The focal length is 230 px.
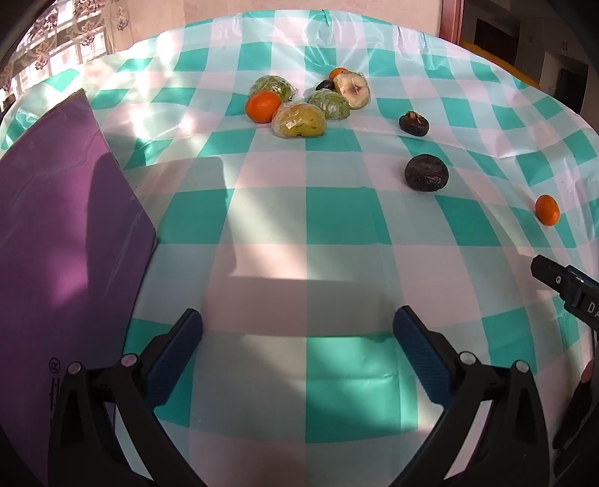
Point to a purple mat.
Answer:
[67,225]

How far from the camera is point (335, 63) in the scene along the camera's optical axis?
29.9cm

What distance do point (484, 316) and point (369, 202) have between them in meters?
0.119

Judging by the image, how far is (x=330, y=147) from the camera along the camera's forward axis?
0.712ft

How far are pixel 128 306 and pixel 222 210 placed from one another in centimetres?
9.7

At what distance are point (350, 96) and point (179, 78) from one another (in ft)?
0.900

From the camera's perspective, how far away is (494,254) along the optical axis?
13.8cm

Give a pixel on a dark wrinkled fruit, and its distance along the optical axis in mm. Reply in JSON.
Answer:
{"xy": [426, 172], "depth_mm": 163}

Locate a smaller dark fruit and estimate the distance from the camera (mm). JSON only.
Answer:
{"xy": [413, 123], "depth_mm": 238}

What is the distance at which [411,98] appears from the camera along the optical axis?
28.5cm

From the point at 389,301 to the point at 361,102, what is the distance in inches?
11.70

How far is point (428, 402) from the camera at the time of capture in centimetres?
8.4

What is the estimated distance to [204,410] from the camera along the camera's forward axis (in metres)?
0.085

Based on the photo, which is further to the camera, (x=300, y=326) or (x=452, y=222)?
(x=452, y=222)

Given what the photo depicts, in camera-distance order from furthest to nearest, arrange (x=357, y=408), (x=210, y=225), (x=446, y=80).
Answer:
(x=446, y=80) → (x=210, y=225) → (x=357, y=408)

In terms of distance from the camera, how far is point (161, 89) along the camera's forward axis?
9.44 inches

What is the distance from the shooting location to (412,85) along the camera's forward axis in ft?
0.940

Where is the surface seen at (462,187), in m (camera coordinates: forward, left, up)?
(0.187, -0.168, 0.060)

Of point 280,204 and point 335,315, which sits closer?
point 335,315

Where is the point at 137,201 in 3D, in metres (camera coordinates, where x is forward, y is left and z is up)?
(0.121, 0.104, 0.029)
